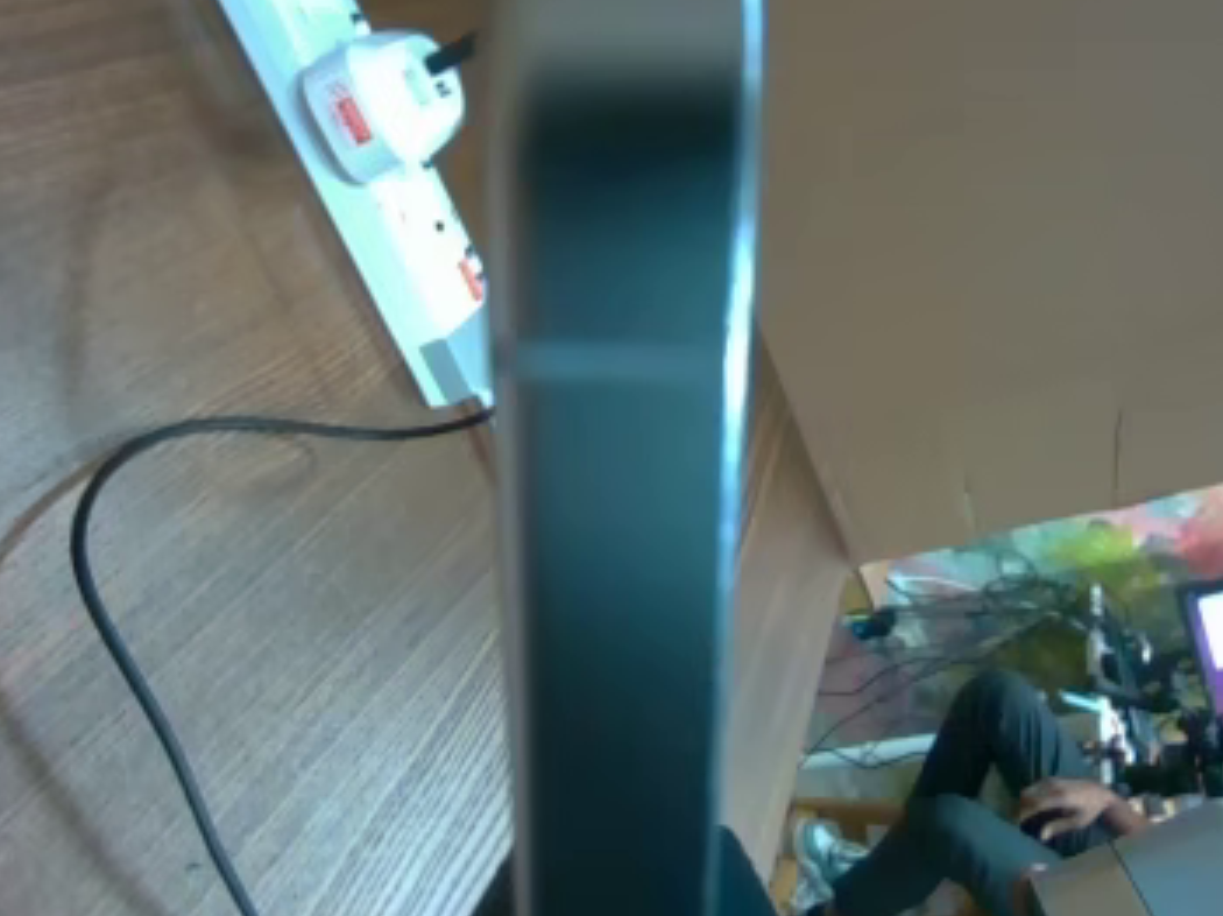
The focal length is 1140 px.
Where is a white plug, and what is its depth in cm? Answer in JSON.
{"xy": [386, 103], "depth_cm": 42.4}
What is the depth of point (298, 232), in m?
0.448
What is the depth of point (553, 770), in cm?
5.4
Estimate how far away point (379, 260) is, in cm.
47.0
